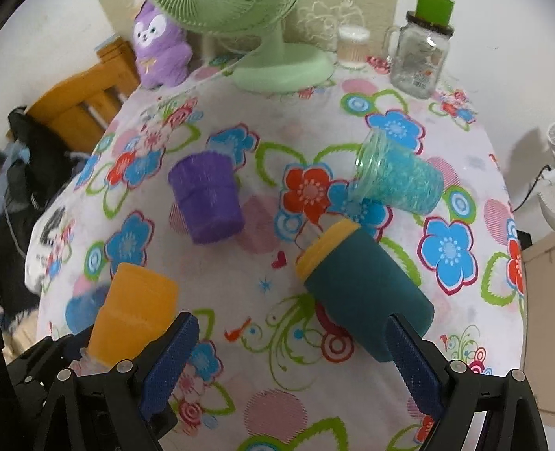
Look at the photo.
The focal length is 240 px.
- Am I right that the green table fan seen at x=276, y=58 is closer to the camera than the purple cup seen at x=206, y=200, or not?
- no
- How far into the scene is the small cotton-swab pot seen at x=351, y=46, counting from the camera? Roughly is fine.
- roughly 31 centimetres
- Estimate how far pixel x=267, y=338 lies from the purple cup seen at x=206, y=200 in the physical scene. Roughly is fine.
- roughly 13 centimetres
